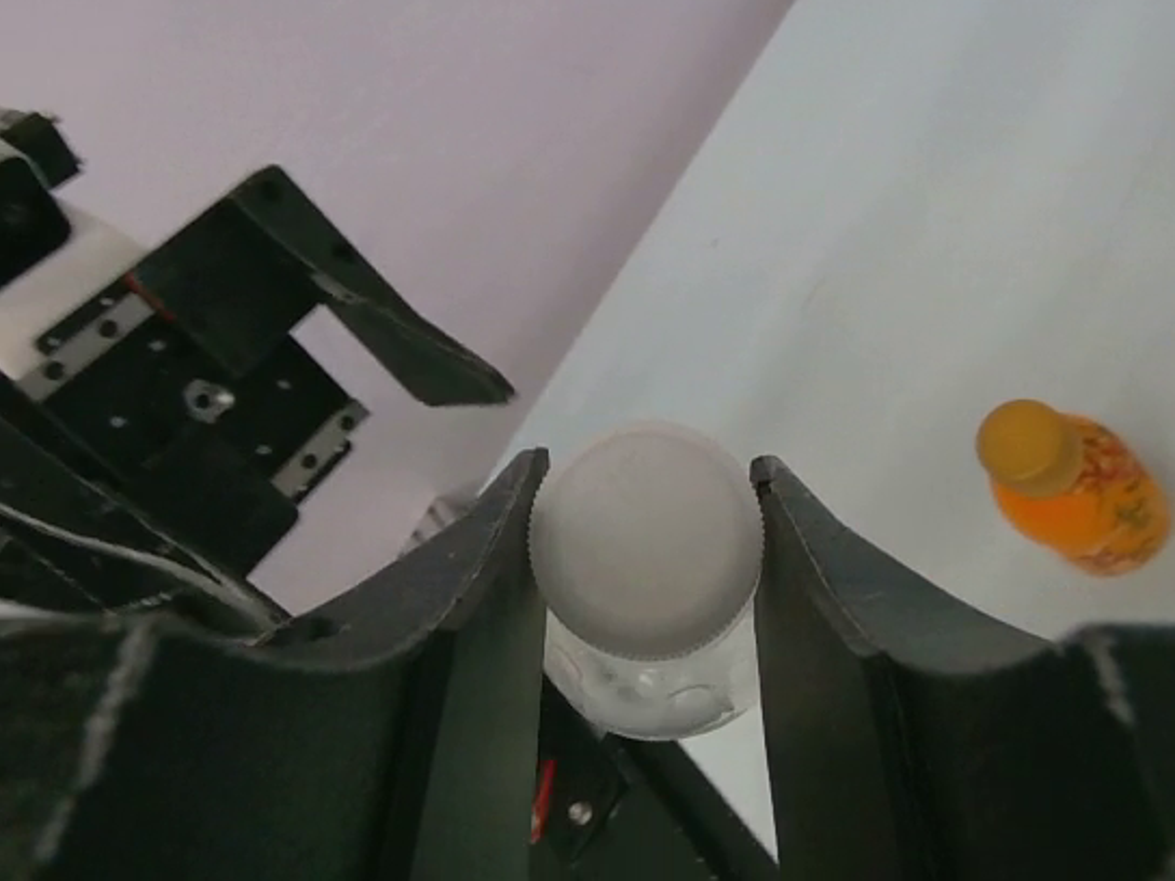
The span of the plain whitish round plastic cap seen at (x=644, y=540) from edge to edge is 3.1 centimeters.
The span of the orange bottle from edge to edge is 5.9 centimeters.
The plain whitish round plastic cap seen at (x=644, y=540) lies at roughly 11.0 centimeters from the camera.
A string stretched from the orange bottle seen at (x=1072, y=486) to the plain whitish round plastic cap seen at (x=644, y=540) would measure 31.6 centimeters.
